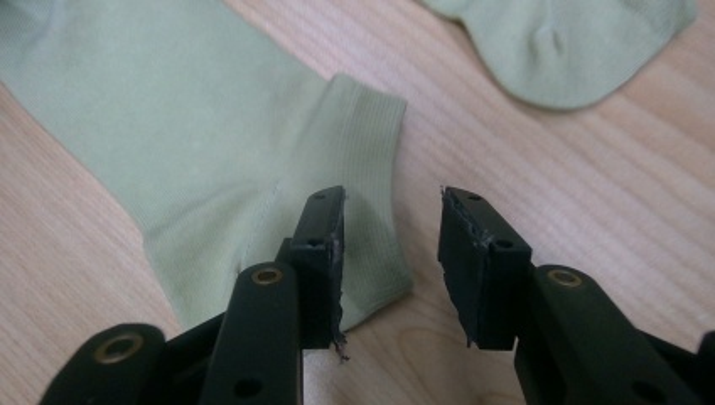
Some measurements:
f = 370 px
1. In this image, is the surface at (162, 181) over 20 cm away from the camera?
no
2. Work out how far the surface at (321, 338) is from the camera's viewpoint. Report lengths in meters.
Maybe 0.076 m.
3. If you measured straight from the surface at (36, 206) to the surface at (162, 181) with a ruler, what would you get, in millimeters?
My estimate is 44 mm.
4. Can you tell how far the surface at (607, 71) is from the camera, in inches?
The depth is 5.1 in.
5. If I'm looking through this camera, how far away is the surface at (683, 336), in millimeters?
I'd say 111 mm.
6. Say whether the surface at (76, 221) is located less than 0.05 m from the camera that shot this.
no
